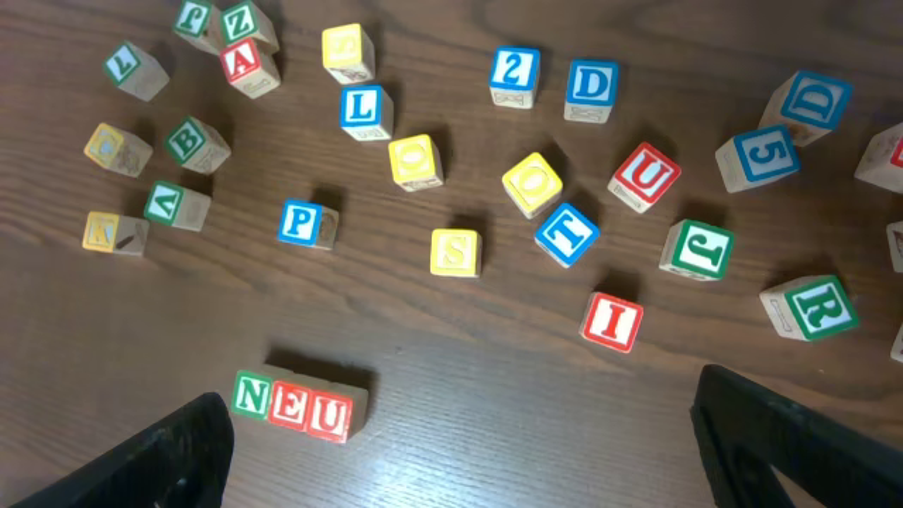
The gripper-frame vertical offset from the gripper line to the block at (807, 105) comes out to 3.9 centimetres up.
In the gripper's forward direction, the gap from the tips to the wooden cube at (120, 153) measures 29.6 centimetres.
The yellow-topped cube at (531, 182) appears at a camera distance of 29.7 centimetres.
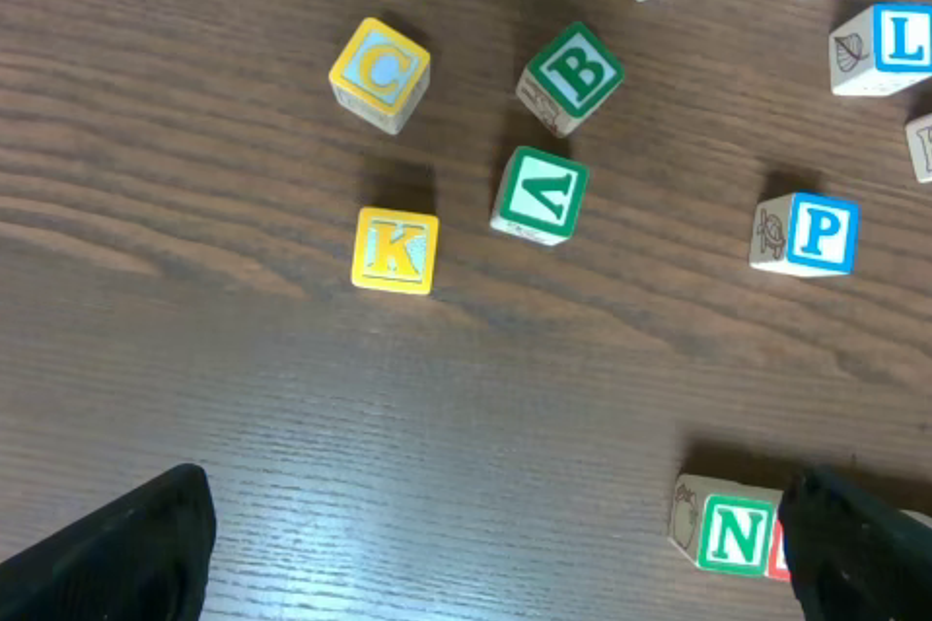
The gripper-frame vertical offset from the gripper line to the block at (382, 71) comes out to 3.7 centimetres up.
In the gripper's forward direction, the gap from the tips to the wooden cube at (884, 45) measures 21.4 centimetres.
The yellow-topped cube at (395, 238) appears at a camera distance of 24.0 centimetres.
